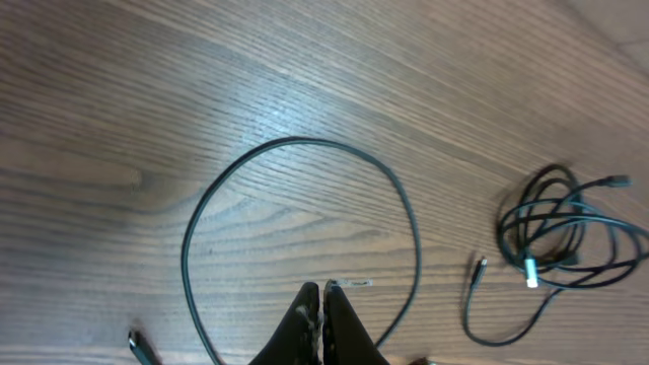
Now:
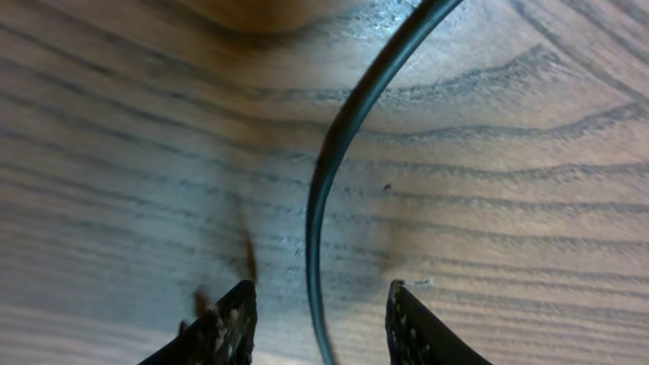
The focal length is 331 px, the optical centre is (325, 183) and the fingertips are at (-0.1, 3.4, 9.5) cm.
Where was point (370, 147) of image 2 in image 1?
[200, 238]
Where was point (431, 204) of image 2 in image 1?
[231, 255]
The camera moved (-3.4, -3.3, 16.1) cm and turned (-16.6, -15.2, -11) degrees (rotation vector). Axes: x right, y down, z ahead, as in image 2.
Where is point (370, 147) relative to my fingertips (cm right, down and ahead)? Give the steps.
Same point in image 1: (200, 238)
Lens distortion: small
Without the rotation = (200, 238) rotated by (16.6, 15.2, 11) degrees = (294, 126)
Shift in x = 294 - 370 = -76 px
Pixels from centre = 294 - 325 = -31 px
Depth = (focal length · move right - pixels from centre · move ahead) / shift = (331 · (-3.4) - (-31) · 16.1) / (-76) = (-1125.4 - (-499.1)) / (-76) = -626.3 / (-76) = 8.2 cm
Right of the camera = (x - centre x) · depth / focal length = (370 - 325) · 8.2 / 331 = 1.1 cm
Down from the camera = (y - centre y) · depth / focal length = (147 - 183) · 8.2 / 331 = -0.9 cm
Offset = (right, down, depth) - fingertips = (1.1, -0.9, 8.2) - (-0.1, 3.4, 9.5) = (1.2, -4.3, -1.3) cm
Would the fingertips close on that exact spot? no
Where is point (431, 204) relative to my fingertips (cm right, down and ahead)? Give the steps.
Same point in image 1: (231, 255)
Lens distortion: small
Without the rotation = (231, 255) rotated by (16.6, 15.2, 11) degrees = (320, 147)
Shift in x = 320 - 431 = -111 px
Pixels from centre = 320 - 325 = -5 px
Depth = (focal length · move right - pixels from centre · move ahead) / shift = (331 · (-3.4) - (-5) · 16.1) / (-111) = (-1125.4 - (-80.5)) / (-111) = -1044.9 / (-111) = 9.4 cm
Right of the camera = (x - centre x) · depth / focal length = (431 - 325) · 9.4 / 331 = 3.0 cm
Down from the camera = (y - centre y) · depth / focal length = (204 - 183) · 9.4 / 331 = 0.6 cm
Offset = (right, down, depth) - fingertips = (3.0, 0.6, 9.4) - (-0.1, 3.4, 9.5) = (3.1, -2.8, -0.1) cm
Would the fingertips close on that exact spot? no
